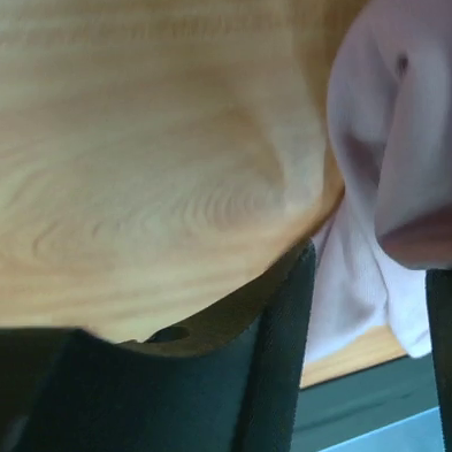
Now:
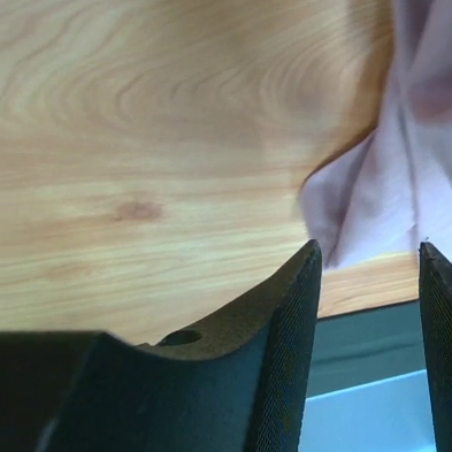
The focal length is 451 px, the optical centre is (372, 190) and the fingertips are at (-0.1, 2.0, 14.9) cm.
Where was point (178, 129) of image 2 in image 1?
[104, 261]
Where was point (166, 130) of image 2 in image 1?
[91, 264]
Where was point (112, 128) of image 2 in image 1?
[31, 270]
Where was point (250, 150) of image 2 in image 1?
[182, 269]
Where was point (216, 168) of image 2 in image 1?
[150, 288]
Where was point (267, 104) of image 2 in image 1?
[195, 228]
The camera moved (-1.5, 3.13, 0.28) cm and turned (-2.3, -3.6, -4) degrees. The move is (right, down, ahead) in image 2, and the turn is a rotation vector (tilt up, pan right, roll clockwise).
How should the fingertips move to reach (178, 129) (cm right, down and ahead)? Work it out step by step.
Match in image 1: (104, 261)
Lens distortion: small
Corrected for the turn = (104, 261) rotated by (2.3, 3.6, 4) degrees = (139, 223)
Parallax in y = 223 − 129 = 94 px
Pixels from centre = 223 − 190 = 33 px
Depth = (focal length × move down − pixels from centre × move ahead) ÷ parallax = (451 × 3.13 − 33 × 0.28) ÷ 94 = (1411.63 − 9.24) ÷ 94 = 1402.39 ÷ 94 = 14.9 cm
Right of the camera = (x − centre x) × depth ÷ focal length = (178 − 372) × 14.9 ÷ 451 = -6.4 cm
Down from the camera = (y − centre y) × depth ÷ focal length = (129 − 190) × 14.9 ÷ 451 = -2.0 cm
Offset = (right, down, depth) − fingertips = (-6.4, -2.0, 14.9) − (-0.1, 2.0, 14.9) = (-6.3, -4.0, 0.0) cm
Is that point where the fingertips would close? no
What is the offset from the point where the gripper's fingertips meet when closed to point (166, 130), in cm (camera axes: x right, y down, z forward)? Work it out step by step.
Match in image 1: (91, 264)
Lens distortion: small
Corrected for the turn = (91, 264) rotated by (2.3, 3.6, 4) degrees = (126, 225)
Parallax in y = 225 − 130 = 95 px
Pixels from centre = 225 − 190 = 35 px
Depth = (focal length × move down − pixels from centre × move ahead) ÷ parallax = (451 × 3.13 − 35 × 0.28) ÷ 95 = (1411.63 − 9.8) ÷ 95 = 1401.83 ÷ 95 = 14.8 cm
Right of the camera = (x − centre x) × depth ÷ focal length = (166 − 372) × 14.8 ÷ 451 = -6.8 cm
Down from the camera = (y − centre y) × depth ÷ focal length = (130 − 190) × 14.8 ÷ 451 = -2.0 cm
Offset = (right, down, depth) − fingertips = (-6.8, -2.0, 14.8) − (-0.1, 2.0, 14.9) = (-6.7, -4.0, -0.1) cm
Is that point where the fingertips would close? no
